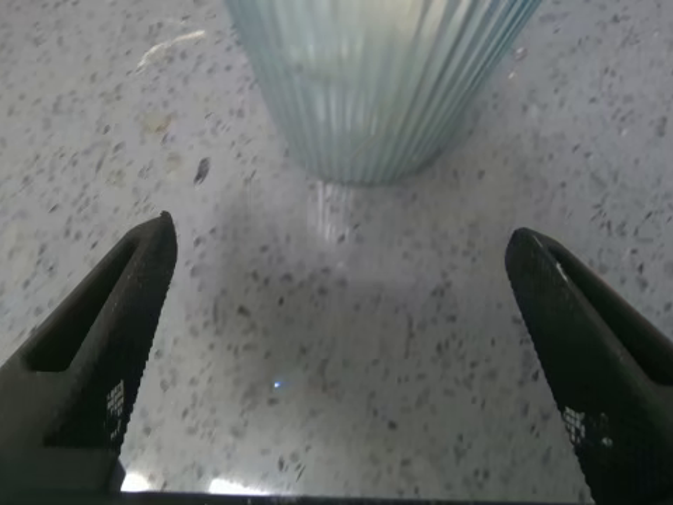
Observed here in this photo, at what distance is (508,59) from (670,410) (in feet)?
0.507

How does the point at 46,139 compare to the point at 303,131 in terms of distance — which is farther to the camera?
the point at 46,139

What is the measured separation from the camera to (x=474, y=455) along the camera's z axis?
0.505ft

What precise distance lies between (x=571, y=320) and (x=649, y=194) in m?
0.112

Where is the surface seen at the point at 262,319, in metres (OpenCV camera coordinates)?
(-0.027, 0.024, 0.163)

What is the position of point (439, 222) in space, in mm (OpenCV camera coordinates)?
(38, -11, 172)

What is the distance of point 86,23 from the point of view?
0.191m

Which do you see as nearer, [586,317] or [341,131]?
[586,317]

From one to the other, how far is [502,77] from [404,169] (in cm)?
6.2

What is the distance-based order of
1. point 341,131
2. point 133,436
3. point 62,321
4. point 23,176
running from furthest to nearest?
1. point 23,176
2. point 133,436
3. point 341,131
4. point 62,321

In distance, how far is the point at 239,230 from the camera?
0.170 m

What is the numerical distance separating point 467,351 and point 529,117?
0.307 ft

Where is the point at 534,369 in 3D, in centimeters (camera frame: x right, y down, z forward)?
(6.8, 4.0, 16.1)

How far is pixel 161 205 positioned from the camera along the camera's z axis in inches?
6.78

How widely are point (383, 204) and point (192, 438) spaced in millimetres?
108

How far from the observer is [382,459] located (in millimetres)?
153

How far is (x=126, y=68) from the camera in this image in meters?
0.186

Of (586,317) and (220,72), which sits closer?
(586,317)

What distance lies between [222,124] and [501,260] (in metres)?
0.119

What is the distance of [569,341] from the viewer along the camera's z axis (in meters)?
0.095

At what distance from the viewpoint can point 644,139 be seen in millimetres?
180

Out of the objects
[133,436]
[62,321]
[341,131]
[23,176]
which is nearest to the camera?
[62,321]

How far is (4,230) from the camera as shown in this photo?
6.67 inches
